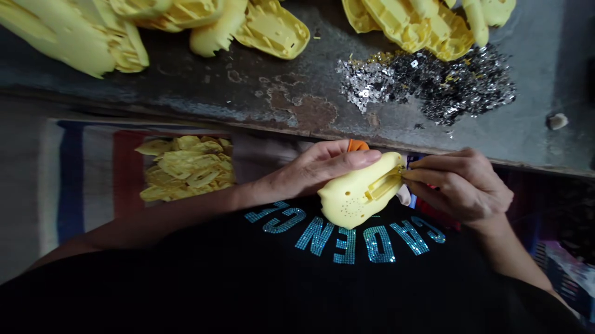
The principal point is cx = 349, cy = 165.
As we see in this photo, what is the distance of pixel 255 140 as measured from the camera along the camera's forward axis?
0.358m

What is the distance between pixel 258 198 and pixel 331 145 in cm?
9.8

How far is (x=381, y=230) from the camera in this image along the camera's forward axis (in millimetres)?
138

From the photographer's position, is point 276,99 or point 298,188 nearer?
point 298,188

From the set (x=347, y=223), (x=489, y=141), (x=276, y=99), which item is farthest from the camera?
(x=489, y=141)

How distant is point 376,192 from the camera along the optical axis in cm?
16.6

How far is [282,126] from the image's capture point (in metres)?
0.206

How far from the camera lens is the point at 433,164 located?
0.446ft

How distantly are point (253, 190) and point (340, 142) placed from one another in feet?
0.346

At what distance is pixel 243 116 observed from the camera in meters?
0.198

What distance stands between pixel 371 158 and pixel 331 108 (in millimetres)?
143

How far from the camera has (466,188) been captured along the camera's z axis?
0.121 metres

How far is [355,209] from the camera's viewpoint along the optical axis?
0.131 m

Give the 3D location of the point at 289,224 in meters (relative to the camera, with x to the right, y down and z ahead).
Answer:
(-0.049, 0.064, 0.123)

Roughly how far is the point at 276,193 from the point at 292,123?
0.430 feet

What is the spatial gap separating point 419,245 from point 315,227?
9.3cm

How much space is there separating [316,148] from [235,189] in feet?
0.327

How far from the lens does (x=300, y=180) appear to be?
0.428ft

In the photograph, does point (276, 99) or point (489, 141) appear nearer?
point (276, 99)

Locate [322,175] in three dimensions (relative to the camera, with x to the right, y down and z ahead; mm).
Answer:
(-22, 11, 127)

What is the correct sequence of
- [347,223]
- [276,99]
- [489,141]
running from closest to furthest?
[347,223], [276,99], [489,141]

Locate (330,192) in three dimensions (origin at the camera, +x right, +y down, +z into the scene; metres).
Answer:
(-0.015, 0.029, 0.120)
